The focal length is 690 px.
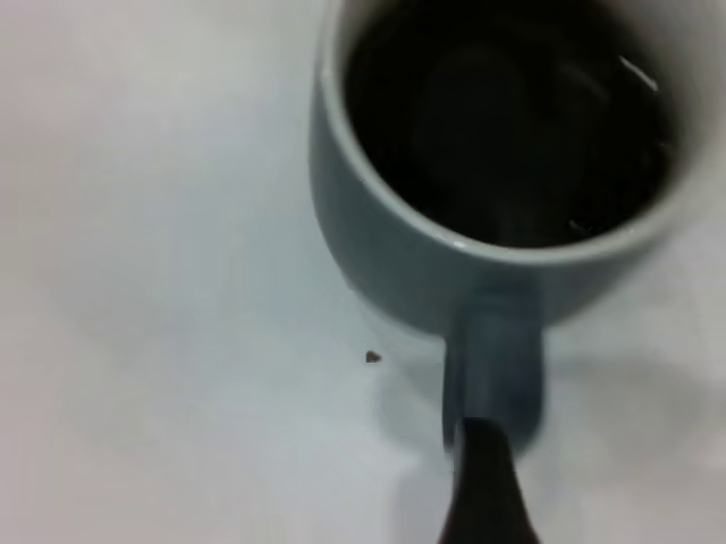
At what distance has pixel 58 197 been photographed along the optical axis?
10.04 inches

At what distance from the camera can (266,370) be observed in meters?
0.237

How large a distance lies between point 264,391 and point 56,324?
0.252 ft

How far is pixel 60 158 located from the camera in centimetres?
25.9

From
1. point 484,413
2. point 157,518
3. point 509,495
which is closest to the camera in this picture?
point 509,495

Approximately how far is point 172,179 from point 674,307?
0.185 metres

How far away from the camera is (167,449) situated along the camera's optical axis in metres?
0.231

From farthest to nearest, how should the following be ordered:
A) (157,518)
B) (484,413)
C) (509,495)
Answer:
(157,518) → (484,413) → (509,495)

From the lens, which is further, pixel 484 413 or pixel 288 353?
pixel 288 353

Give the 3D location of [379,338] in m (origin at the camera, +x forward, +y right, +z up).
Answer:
(0.240, 0.008, -0.021)

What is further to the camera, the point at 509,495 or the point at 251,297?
the point at 251,297

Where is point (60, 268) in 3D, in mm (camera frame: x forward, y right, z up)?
(248, -105, 4)

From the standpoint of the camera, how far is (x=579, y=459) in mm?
229

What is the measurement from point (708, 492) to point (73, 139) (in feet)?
0.834

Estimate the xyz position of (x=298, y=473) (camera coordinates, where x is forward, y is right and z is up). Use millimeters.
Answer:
(229, -19, -65)

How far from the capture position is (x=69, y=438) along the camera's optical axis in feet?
0.760

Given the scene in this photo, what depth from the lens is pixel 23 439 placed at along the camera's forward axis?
0.231 m

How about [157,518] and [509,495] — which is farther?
[157,518]

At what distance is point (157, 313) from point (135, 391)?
0.091ft

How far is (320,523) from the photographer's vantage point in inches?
8.83

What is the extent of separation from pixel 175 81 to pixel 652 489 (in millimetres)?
224

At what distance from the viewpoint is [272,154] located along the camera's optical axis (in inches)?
10.20

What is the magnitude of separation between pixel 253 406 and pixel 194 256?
5.8 cm
